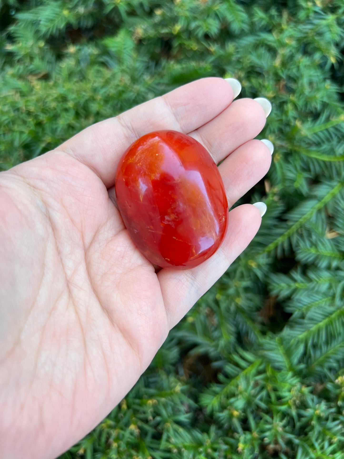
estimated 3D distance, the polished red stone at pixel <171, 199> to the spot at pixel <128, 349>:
0.062 m
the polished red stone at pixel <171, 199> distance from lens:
0.212 m
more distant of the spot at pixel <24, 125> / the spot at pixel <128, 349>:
The spot at pixel <24, 125>
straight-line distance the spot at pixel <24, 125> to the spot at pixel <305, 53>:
0.140 m
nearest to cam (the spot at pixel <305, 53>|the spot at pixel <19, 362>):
The spot at pixel <19, 362>
